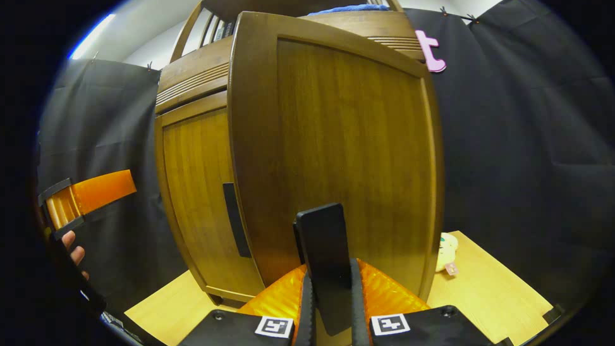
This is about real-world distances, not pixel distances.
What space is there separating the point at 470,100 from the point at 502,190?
319mm

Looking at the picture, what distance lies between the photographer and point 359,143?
12.8cm

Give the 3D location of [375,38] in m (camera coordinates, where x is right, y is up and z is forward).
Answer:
(0.064, 0.158, 0.155)

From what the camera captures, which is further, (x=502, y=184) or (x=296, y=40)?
(x=502, y=184)

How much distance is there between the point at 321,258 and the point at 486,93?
2.175 ft

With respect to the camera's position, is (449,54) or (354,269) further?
(449,54)

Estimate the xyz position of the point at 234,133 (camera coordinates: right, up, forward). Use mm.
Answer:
(-35, 21, 91)

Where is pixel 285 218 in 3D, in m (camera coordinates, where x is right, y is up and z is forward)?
(-0.012, -0.028, 0.108)

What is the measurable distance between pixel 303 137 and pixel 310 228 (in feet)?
0.18

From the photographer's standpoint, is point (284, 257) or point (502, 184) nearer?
point (284, 257)

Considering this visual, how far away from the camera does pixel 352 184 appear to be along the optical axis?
128 millimetres

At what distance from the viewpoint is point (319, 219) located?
0.334 feet

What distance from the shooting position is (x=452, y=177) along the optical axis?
0.43 m

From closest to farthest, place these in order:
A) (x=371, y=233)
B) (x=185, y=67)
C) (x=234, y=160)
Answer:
1. (x=234, y=160)
2. (x=371, y=233)
3. (x=185, y=67)

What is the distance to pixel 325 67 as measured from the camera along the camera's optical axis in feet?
0.38

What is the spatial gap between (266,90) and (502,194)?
677 mm

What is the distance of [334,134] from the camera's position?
0.396 feet

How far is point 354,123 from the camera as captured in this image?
0.13 metres

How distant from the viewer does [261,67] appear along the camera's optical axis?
0.312 feet

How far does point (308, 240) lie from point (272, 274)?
0.117 ft

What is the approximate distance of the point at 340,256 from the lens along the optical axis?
10.5cm

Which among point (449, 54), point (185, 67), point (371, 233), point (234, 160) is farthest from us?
point (449, 54)

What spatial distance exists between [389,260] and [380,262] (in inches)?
0.42
